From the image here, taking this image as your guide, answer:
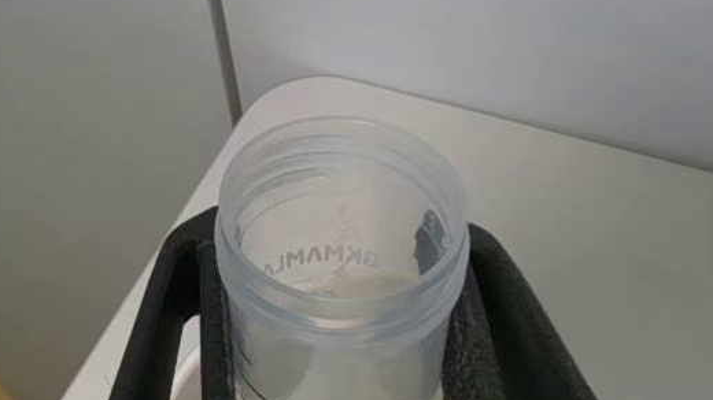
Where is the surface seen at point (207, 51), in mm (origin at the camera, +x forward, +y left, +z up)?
(369, 63, 62)

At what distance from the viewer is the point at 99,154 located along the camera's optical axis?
0.490m

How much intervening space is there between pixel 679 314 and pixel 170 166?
27.1 cm

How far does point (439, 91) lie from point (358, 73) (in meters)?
0.031

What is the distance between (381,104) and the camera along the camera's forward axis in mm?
333

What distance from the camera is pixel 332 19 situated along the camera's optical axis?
325 mm

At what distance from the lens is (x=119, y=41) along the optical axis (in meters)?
0.398

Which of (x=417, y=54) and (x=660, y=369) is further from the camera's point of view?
(x=417, y=54)

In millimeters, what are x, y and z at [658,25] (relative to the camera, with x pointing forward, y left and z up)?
(278, -89, 51)

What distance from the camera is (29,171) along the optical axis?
54.7cm

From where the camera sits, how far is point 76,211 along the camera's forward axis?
1.847 feet

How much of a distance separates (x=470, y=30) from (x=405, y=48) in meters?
0.026

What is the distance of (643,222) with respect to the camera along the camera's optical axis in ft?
1.001

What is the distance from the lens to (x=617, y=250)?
0.985 feet

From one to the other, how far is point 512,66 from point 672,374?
0.370 ft

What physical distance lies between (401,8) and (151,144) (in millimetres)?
194

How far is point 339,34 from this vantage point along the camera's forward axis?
12.97 inches

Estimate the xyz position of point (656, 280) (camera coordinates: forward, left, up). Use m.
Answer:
(0.294, -0.095, -0.026)

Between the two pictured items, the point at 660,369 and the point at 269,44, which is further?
the point at 269,44
